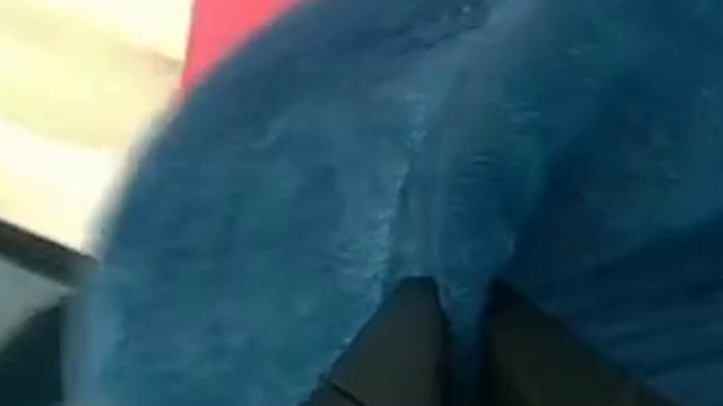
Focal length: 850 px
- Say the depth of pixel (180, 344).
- About 0.13 m.
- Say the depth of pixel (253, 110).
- About 0.14 m.
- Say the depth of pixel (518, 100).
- About 0.11 m.
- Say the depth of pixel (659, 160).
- About 0.12 m.
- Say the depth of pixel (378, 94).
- About 0.13 m.
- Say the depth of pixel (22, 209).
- About 0.33 m.
